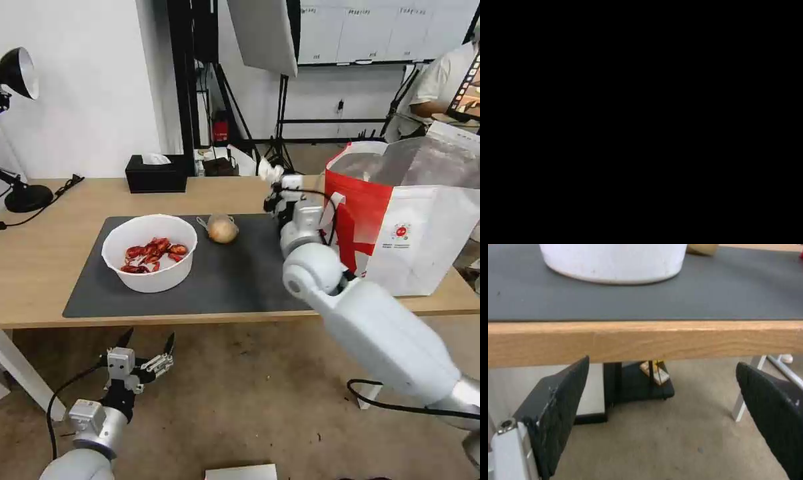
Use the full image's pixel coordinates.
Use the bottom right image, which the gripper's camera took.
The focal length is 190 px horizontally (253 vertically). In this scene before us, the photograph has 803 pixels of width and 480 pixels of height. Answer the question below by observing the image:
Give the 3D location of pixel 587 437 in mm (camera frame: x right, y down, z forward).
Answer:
(-306, 301, 1013)

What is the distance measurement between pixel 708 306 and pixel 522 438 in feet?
0.591

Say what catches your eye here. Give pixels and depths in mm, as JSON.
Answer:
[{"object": "bowl", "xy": [616, 254], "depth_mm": 196}]

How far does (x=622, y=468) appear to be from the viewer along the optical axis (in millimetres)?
910

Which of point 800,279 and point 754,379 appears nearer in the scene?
point 754,379

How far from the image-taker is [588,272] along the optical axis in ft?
0.676

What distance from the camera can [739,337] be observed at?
0.580ft

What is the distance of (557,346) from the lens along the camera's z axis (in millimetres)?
156

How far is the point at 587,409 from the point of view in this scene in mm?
1057

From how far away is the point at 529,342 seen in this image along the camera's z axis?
0.495ft

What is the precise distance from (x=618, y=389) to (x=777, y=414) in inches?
45.92

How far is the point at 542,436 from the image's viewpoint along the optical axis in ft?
0.254

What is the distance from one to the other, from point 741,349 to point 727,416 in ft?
3.695

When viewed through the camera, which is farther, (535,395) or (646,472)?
(646,472)

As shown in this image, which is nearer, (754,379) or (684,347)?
(754,379)

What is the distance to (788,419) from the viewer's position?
8.3 cm

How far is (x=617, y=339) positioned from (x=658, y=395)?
108.5cm

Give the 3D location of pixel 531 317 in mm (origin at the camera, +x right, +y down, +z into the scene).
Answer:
(-92, -27, 155)
